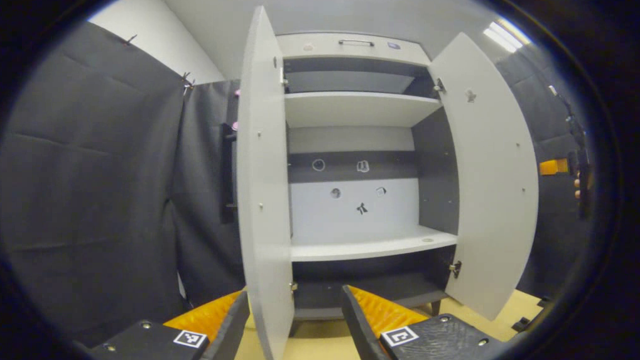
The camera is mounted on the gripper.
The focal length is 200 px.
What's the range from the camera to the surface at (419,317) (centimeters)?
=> About 8.3 cm
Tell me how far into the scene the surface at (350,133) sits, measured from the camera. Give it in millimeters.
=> About 754 mm
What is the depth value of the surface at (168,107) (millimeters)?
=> About 801 mm
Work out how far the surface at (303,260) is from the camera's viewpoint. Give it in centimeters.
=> About 44.3 cm
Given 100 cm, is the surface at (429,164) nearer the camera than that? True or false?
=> True
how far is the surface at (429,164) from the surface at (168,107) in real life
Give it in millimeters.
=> About 1279 mm
